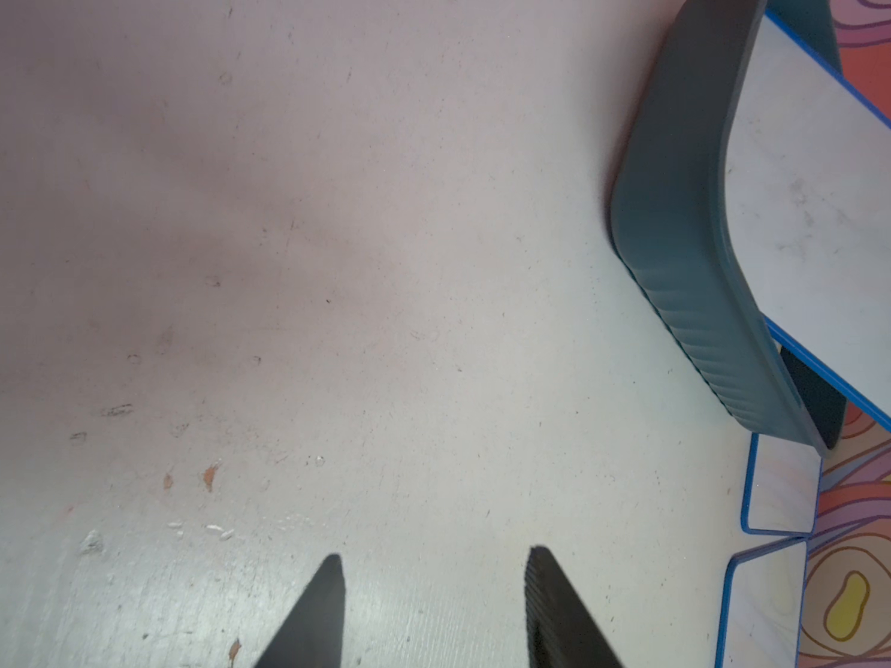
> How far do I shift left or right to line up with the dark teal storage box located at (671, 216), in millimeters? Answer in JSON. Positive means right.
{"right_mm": 139}
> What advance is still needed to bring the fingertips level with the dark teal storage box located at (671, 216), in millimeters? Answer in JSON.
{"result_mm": 167}
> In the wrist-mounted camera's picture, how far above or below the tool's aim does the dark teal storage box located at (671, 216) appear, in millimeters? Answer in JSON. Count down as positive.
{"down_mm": -51}
